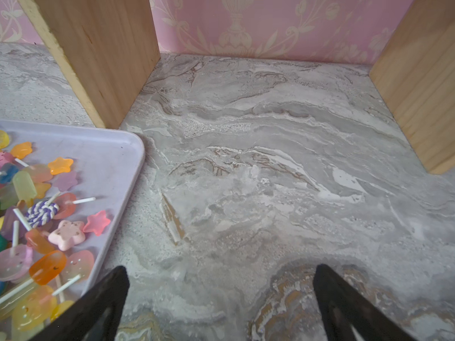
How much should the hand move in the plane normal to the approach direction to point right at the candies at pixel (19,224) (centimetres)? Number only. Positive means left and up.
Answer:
16.3, -2.0
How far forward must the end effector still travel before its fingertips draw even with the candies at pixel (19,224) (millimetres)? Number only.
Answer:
55
